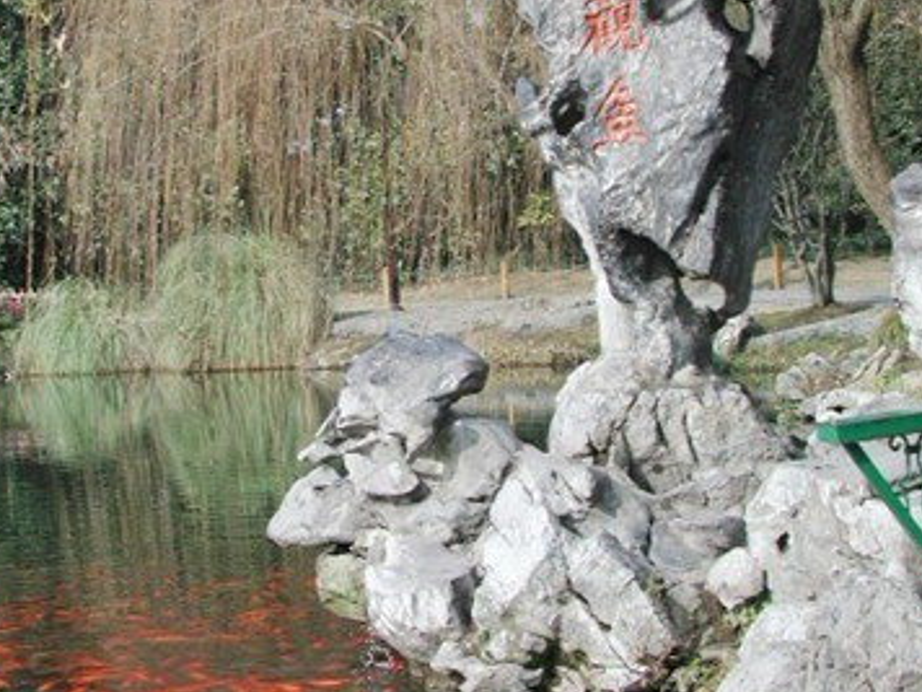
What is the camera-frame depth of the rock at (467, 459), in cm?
545.7
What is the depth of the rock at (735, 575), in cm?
452.0
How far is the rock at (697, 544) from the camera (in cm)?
502.7
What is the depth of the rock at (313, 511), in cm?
593.8
